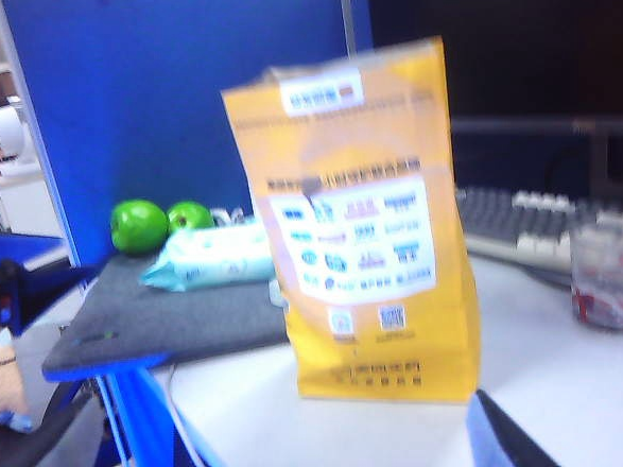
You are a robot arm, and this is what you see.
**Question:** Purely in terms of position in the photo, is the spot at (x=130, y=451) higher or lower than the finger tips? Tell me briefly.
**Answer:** In the photo, the spot at (x=130, y=451) appears lower than the finger tips.

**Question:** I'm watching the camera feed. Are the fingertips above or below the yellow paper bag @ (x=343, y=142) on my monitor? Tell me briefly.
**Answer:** The fingertips appear below the yellow paper bag @ (x=343, y=142) in the picture.

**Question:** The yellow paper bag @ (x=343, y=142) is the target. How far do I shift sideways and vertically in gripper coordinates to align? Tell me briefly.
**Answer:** Move 1.3cm right and 4.8cm down.

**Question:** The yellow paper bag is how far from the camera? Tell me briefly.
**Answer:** 32.2cm, roughly.

